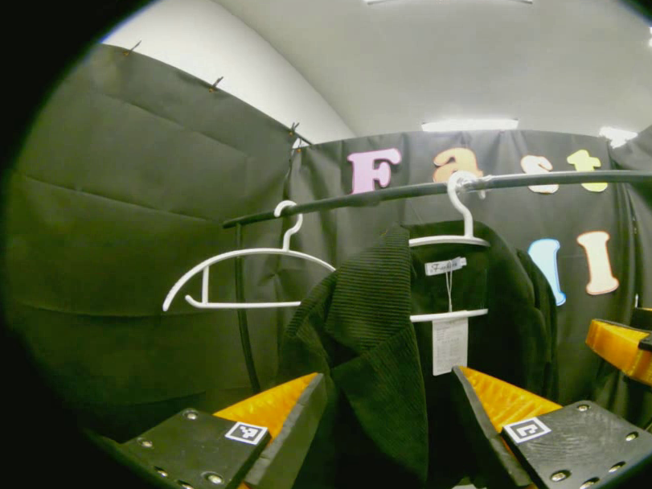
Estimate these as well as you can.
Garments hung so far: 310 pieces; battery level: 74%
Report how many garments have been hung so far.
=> So far, 310 pieces have been hung.
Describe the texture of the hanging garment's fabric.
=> Ribbed, with fine parallel ridges
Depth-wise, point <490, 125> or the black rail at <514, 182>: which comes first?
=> The black rail at <514, 182>.
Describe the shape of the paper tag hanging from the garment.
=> The tag is rectangular.
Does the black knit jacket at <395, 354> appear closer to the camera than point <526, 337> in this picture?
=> Yep.
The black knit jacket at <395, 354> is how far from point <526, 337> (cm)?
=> 10.2 cm.
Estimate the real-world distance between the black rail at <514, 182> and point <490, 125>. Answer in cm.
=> 317.3 cm.
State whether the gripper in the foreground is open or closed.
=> The gripper is open.
